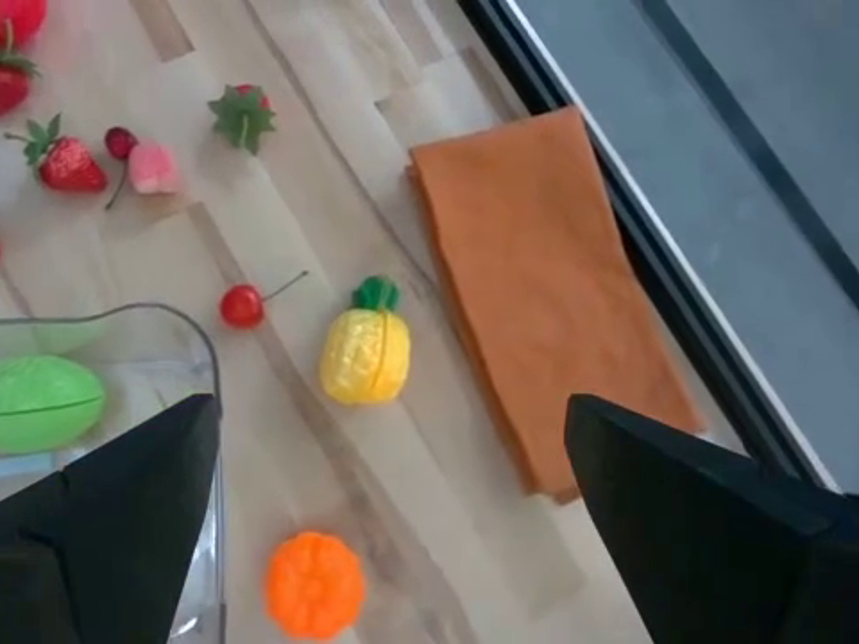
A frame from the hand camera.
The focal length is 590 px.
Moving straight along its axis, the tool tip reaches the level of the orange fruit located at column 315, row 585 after 13 cm.
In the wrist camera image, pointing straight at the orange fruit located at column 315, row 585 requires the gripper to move down.
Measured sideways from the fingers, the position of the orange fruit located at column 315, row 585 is 3 cm left.
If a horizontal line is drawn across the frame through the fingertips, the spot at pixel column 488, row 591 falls below it.
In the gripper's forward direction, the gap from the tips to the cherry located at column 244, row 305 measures 22 cm.
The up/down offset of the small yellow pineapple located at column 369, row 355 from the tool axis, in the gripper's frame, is 7 cm down.
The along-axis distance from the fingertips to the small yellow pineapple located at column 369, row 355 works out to 19 cm.
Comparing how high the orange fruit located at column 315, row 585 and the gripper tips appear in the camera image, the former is lower.
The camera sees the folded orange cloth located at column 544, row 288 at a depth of 37 cm.
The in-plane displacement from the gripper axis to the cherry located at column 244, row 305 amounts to 7 cm left and 5 cm down.
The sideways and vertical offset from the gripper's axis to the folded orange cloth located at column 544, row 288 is 11 cm right and 5 cm down.
